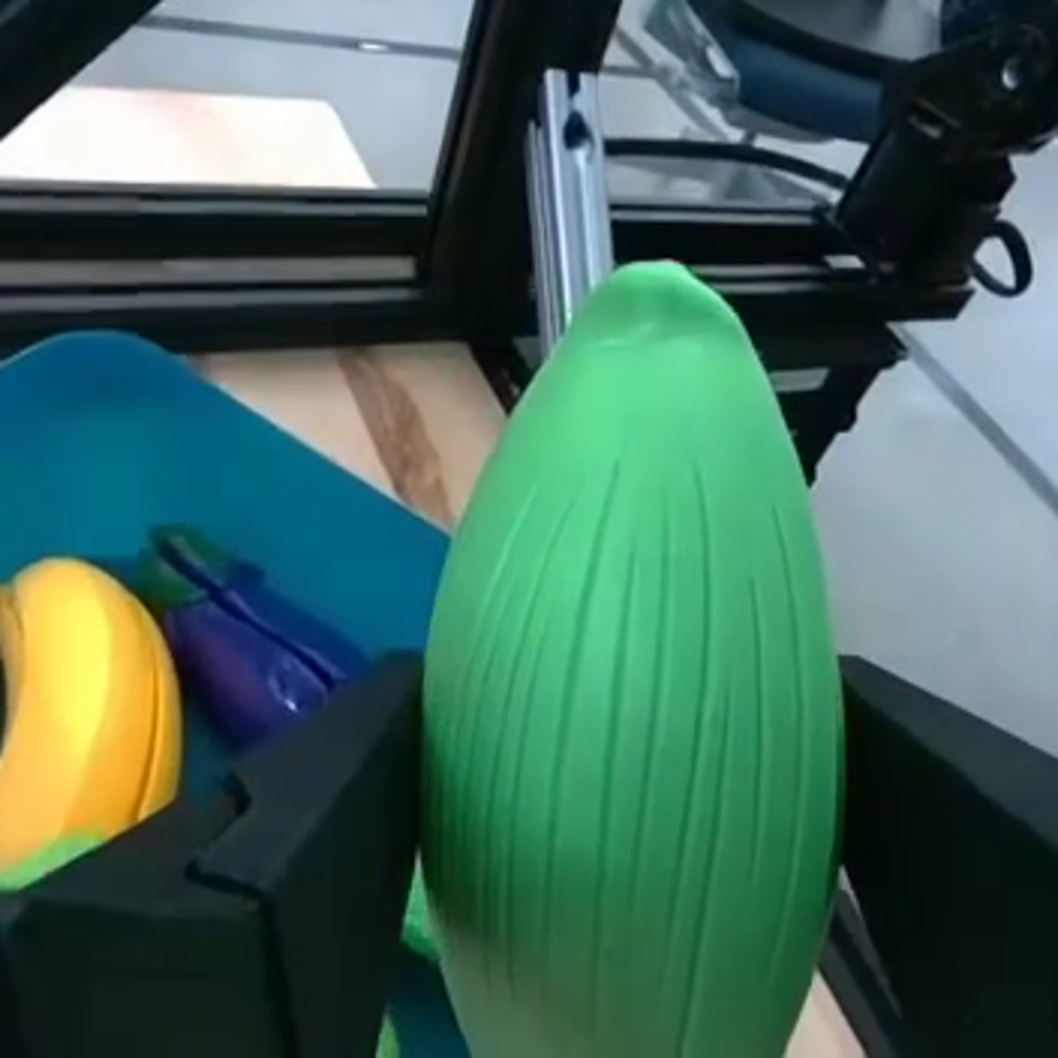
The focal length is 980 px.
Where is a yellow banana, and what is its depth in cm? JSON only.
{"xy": [91, 731], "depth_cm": 19.9}
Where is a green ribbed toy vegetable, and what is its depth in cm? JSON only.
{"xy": [632, 701], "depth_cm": 8.4}
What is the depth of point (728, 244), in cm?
45.4
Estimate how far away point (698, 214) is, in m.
0.448
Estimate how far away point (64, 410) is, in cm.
24.6
